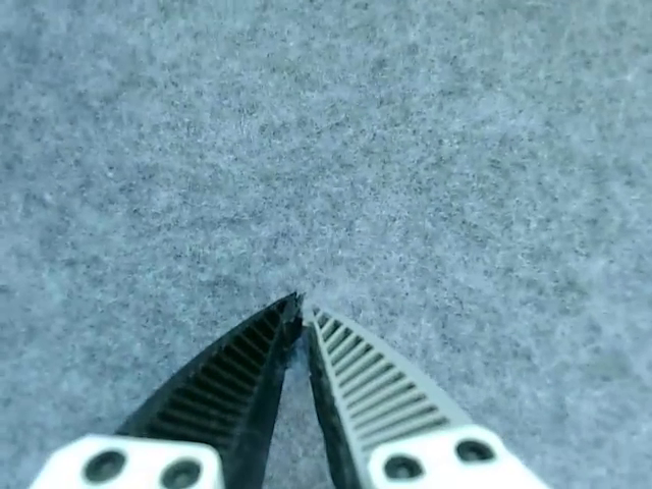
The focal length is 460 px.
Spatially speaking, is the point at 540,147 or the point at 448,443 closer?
the point at 448,443

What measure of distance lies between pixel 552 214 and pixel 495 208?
16mm

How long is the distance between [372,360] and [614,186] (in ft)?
0.289

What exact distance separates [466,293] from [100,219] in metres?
0.109

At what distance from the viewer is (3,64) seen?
142mm

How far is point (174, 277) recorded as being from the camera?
13.4 cm

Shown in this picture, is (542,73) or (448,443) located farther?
(542,73)

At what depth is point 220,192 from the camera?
13.6 cm

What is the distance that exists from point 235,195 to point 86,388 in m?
0.070

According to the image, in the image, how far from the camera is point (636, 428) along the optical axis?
12.5 centimetres

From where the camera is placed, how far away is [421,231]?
0.433 ft

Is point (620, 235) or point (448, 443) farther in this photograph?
point (620, 235)

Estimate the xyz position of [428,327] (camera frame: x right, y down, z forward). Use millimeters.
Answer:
(29, 23, 129)

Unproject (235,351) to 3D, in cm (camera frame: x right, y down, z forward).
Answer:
(-2.0, 2.4, 10.3)

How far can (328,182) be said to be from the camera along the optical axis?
13.5 cm

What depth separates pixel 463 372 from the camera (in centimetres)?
12.8

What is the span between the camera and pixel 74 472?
0.223ft

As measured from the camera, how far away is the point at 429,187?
0.437 feet

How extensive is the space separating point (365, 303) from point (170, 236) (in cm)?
6.0

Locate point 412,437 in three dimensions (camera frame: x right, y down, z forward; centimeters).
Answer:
(1.5, 3.3, 8.0)

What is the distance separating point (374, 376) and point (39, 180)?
115mm
